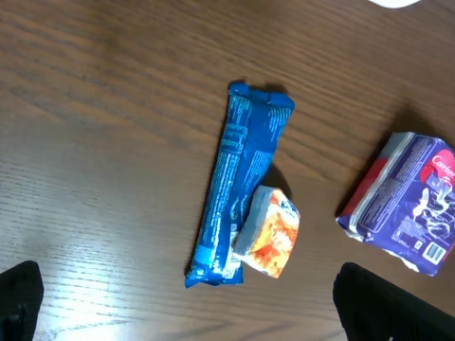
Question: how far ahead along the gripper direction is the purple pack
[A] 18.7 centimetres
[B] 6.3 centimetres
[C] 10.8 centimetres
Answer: A

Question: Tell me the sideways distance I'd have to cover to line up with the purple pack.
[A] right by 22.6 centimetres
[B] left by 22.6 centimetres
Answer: A

